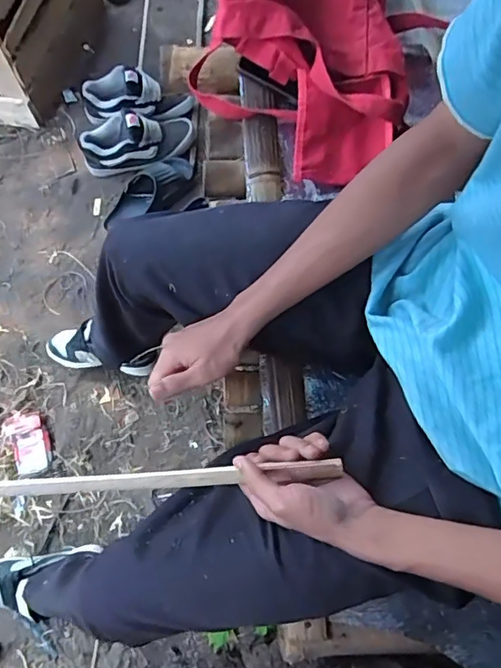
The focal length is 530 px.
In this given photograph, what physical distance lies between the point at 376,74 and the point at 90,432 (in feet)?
2.670

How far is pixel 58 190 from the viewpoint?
1.292 m

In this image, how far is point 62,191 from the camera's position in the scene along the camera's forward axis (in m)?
1.290

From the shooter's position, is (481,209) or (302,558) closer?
(481,209)

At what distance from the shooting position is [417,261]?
1.702 ft

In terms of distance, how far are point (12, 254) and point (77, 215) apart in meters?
0.178

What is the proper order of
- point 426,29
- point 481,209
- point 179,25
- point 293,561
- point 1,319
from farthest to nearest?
1. point 179,25
2. point 1,319
3. point 426,29
4. point 293,561
5. point 481,209

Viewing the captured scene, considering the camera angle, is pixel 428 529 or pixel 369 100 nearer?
pixel 428 529

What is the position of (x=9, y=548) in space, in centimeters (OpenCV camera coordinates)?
(-47.5, 42.3, 100.8)

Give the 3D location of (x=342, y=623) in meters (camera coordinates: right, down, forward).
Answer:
(0.092, 0.296, 0.540)

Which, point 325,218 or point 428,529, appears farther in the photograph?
point 325,218

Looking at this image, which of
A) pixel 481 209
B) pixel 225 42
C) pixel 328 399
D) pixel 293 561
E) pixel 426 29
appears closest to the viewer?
pixel 481 209

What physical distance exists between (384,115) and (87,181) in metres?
0.845

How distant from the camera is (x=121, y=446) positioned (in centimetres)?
106.3

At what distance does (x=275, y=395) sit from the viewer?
60.6cm

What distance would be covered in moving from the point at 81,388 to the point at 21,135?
0.713 m

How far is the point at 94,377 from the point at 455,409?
838mm

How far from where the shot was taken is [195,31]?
150.9 cm

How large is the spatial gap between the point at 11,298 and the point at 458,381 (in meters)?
1.022

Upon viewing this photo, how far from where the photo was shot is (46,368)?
1.126m

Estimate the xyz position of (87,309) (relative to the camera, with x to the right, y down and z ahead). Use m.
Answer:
(-0.370, -0.053, 1.183)

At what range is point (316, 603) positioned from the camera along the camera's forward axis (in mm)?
489

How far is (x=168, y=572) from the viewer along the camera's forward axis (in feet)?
1.573
